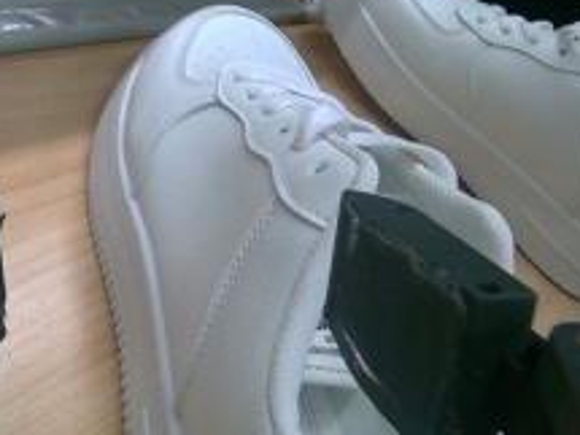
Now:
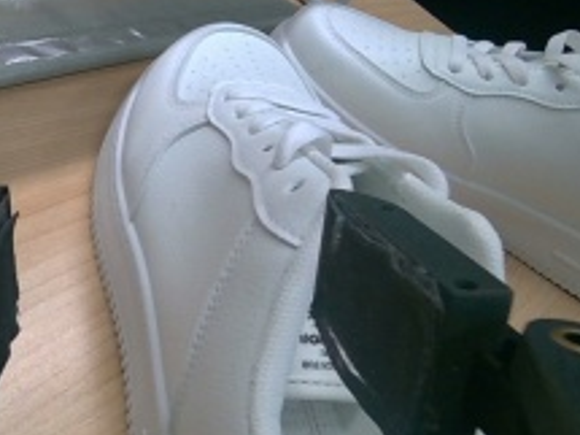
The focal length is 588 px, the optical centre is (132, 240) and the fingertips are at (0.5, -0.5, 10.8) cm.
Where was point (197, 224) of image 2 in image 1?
[208, 203]
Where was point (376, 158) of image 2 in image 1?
[385, 147]
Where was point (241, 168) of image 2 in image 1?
[257, 149]
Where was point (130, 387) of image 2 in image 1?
[127, 366]
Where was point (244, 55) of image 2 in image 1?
[248, 39]
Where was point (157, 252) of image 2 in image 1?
[163, 230]
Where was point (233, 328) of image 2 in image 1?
[252, 307]
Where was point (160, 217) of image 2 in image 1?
[167, 194]
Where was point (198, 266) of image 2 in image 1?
[210, 244]
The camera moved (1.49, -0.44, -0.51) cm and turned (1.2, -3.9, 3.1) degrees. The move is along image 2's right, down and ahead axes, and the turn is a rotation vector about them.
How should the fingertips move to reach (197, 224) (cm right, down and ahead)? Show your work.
Same point in image 1: (208, 203)
Lens distortion: small
With the camera's turn undone = (208, 203) rotated by (-1.2, 3.9, -3.1) degrees = (247, 210)
Parallax in x = 247 − 197 = 50 px
Pixels from centre = 247 − 132 = 115 px
Depth = (focal length × move right − pixels from centre × move ahead) ÷ parallax = (588 × 1.49 − 115 × (-0.51)) ÷ 50 = (876.12 − (-58.65)) ÷ 50 = 934.77 ÷ 50 = 18.7 cm
Right of the camera = (x − centre x) × depth ÷ focal length = (197 − 132) × 18.7 ÷ 588 = 2.1 cm
Down from the camera = (y − centre y) × depth ÷ focal length = (224 − 240) × 18.7 ÷ 588 = -0.5 cm
From the fingertips = (right, down, depth) − fingertips = (2.1, -0.5, 18.7) − (0.5, -0.5, 10.8) = (1.6, 0.0, 7.9) cm
Between the fingers? no
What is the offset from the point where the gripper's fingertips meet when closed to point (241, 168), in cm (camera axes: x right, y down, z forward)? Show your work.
Same point in image 1: (257, 149)
Lens distortion: small
With the camera's turn undone = (257, 149) rotated by (-1.2, 3.9, -3.1) degrees = (294, 152)
Parallax in x = 294 − 241 = 53 px
Pixels from centre = 294 − 132 = 162 px
Depth = (focal length × move right − pixels from centre × move ahead) ÷ parallax = (588 × 1.49 − 162 × (-0.51)) ÷ 53 = (876.12 − (-82.62)) ÷ 53 = 958.74 ÷ 53 = 18.1 cm
Right of the camera = (x − centre x) × depth ÷ focal length = (241 − 132) × 18.1 ÷ 588 = 3.4 cm
Down from the camera = (y − centre y) × depth ÷ focal length = (168 − 240) × 18.1 ÷ 588 = -2.2 cm
From the fingertips = (right, down, depth) − fingertips = (3.4, -2.2, 18.1) − (0.5, -0.5, 10.8) = (2.9, -1.7, 7.3) cm
Between the fingers? no
